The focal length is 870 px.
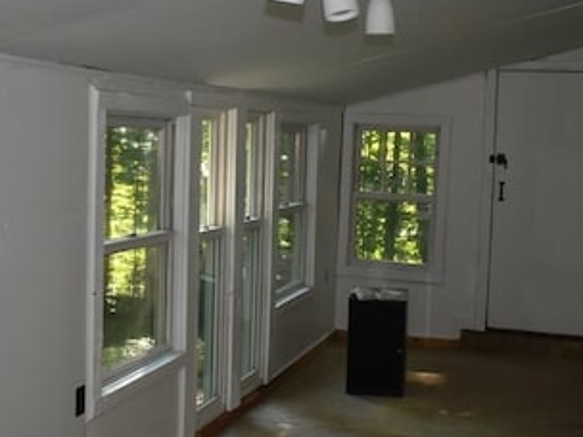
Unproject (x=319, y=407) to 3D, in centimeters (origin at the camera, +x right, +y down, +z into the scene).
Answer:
(17, 122, 577)

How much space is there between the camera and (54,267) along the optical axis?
11.2 ft

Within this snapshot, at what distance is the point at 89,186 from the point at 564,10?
2887 millimetres

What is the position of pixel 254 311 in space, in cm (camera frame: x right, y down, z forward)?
(-25, 61, 584)

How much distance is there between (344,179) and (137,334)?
3673 mm

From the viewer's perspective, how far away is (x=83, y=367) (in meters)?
3.69

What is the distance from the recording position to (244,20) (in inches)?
131

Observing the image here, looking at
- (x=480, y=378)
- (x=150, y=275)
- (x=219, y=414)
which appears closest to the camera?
(x=150, y=275)

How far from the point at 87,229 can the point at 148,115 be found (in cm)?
76

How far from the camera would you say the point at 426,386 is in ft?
20.9

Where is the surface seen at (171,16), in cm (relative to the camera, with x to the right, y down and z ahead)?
(-41, -70, 297)

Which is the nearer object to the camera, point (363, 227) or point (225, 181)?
point (225, 181)

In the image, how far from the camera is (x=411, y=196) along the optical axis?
25.1 feet

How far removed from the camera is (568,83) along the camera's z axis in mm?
7420

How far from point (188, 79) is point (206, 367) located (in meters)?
1.81

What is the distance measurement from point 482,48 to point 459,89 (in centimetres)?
170

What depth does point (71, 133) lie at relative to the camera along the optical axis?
3454 mm

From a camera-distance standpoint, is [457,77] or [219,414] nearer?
[219,414]

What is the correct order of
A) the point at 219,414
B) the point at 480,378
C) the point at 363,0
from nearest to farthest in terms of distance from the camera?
the point at 363,0 < the point at 219,414 < the point at 480,378

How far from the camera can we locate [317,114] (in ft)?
22.3

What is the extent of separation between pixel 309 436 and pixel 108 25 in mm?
3124

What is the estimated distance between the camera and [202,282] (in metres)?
5.06

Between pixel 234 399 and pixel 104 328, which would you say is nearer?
pixel 104 328
